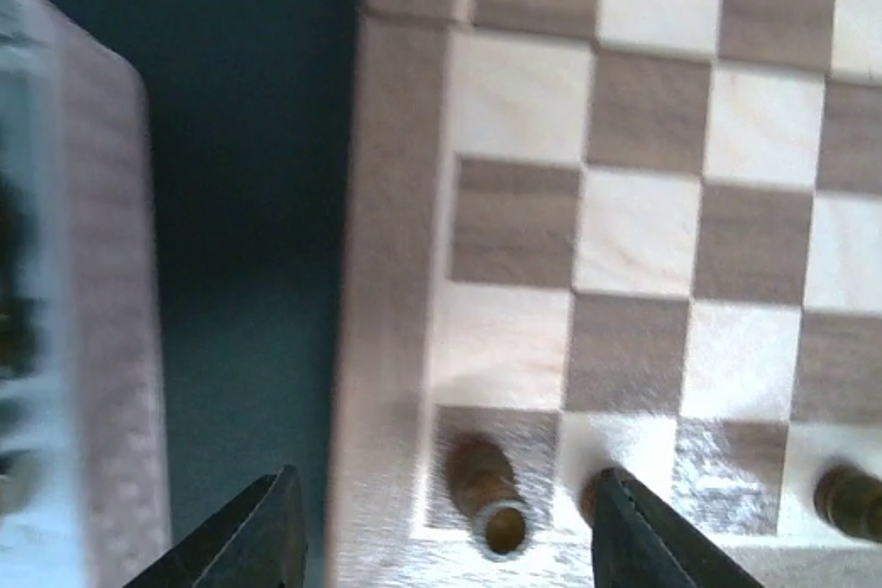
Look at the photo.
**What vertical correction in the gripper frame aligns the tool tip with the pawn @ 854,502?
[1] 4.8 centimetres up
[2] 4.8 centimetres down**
[2] 4.8 centimetres down

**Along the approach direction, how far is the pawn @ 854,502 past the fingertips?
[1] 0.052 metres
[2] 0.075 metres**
[1] 0.052 metres

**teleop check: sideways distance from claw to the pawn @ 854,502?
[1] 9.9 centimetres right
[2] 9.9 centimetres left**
[1] 9.9 centimetres right

